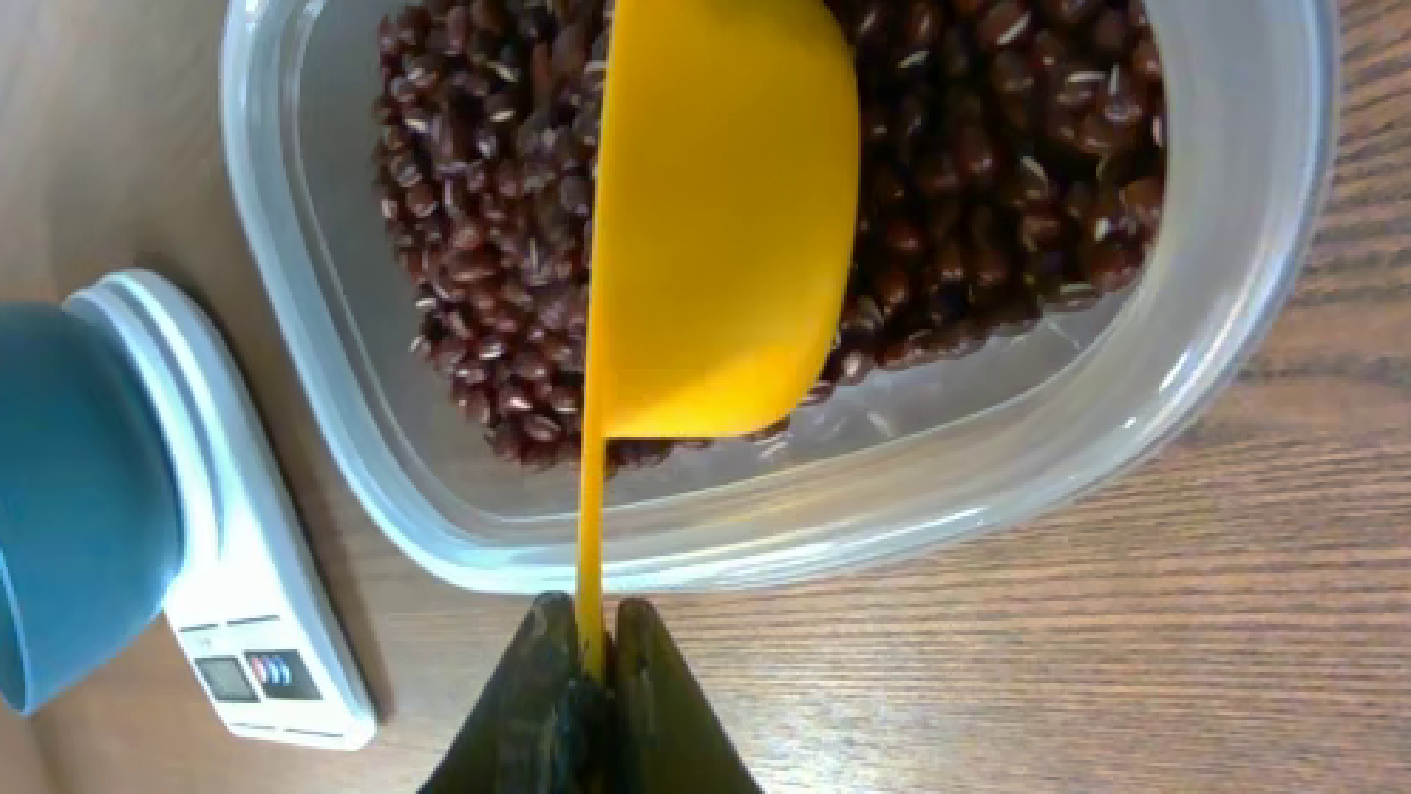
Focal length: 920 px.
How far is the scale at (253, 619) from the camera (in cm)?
39.6
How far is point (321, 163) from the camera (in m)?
0.178
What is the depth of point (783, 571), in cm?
11.0
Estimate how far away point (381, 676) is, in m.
0.358
